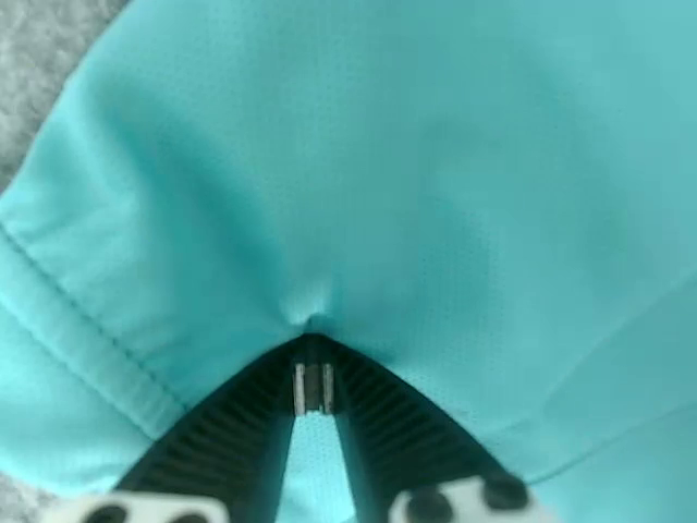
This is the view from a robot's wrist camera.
[request] If I'm looking through this camera, how far away is point [71, 193], in cm?
[reply] 10 cm
[request] Find the depth of point [35, 272]. Answer in cm.
[reply] 11 cm
[request] What's the range from the camera to point [80, 191], in cm?
[reply] 10 cm
